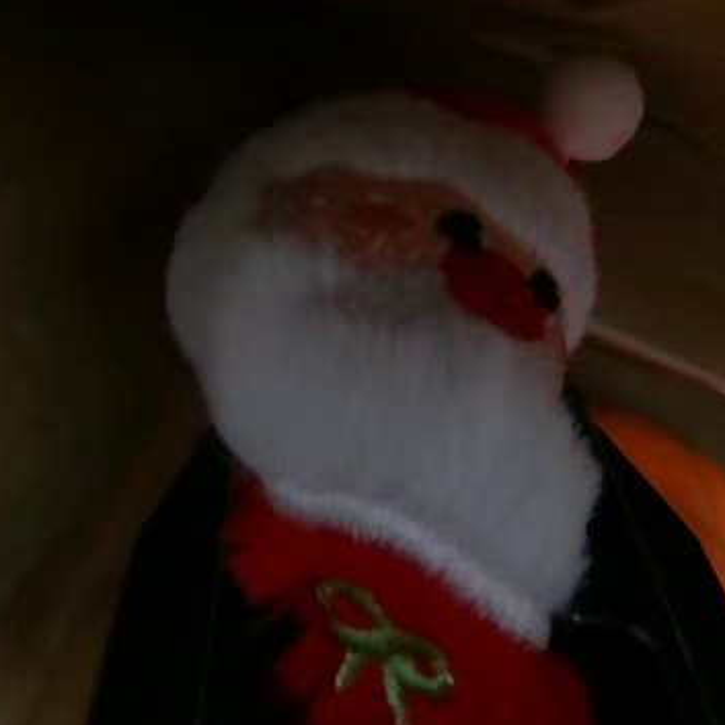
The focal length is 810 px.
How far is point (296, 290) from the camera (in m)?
0.066
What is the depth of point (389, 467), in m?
0.062
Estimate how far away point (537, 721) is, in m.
0.061
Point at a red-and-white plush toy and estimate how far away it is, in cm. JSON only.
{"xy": [383, 290], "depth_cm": 6.6}
